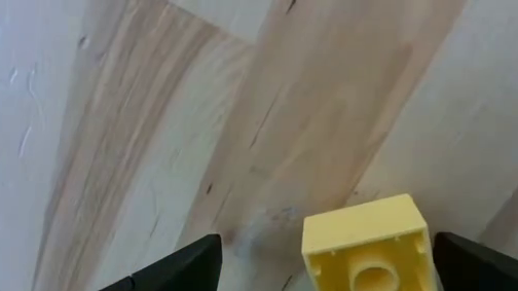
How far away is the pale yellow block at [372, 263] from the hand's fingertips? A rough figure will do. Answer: 0.03m
